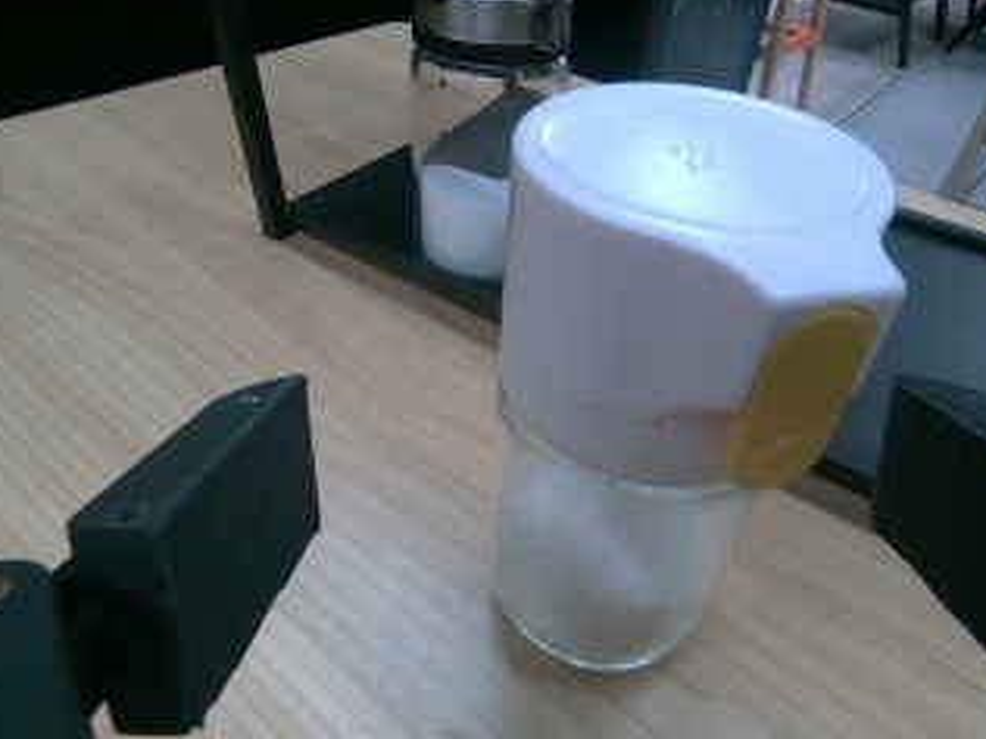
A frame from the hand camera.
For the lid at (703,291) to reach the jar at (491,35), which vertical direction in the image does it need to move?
up

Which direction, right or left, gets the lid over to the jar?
left

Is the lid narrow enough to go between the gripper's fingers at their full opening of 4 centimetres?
No

